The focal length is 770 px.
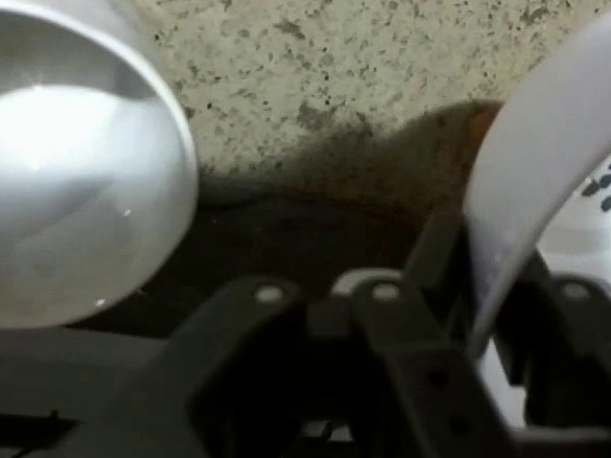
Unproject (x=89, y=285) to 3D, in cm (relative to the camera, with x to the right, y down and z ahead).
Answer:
(-6.8, 1.8, 24.4)

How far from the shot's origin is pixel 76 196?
0.277 metres

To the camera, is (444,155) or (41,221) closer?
(41,221)

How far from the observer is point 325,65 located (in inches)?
12.58

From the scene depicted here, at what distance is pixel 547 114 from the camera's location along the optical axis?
13.5 cm

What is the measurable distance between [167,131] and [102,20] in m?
0.039

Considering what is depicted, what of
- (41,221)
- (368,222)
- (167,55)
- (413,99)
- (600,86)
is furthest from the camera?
(368,222)

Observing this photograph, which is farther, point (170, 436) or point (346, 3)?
point (346, 3)

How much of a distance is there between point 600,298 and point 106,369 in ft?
0.784

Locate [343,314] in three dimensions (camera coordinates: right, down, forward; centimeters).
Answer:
(0.6, 1.3, 12.2)

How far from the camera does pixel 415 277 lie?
135mm

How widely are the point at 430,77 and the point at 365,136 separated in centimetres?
3.9

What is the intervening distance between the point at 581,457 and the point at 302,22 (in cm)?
24.1

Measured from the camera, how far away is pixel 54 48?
28.1 cm

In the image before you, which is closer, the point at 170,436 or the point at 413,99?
the point at 170,436

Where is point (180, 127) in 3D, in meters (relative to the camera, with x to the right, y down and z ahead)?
(-0.033, -0.027, 0.203)

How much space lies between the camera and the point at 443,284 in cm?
13.1

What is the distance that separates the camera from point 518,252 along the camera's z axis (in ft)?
0.413

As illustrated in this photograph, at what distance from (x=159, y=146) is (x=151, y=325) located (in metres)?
0.132

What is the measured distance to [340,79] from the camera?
326mm

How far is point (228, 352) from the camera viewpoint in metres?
0.110

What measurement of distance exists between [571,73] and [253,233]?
223 mm

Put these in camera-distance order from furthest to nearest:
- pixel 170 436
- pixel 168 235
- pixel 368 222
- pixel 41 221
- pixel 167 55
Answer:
pixel 368 222 > pixel 167 55 > pixel 41 221 > pixel 168 235 > pixel 170 436
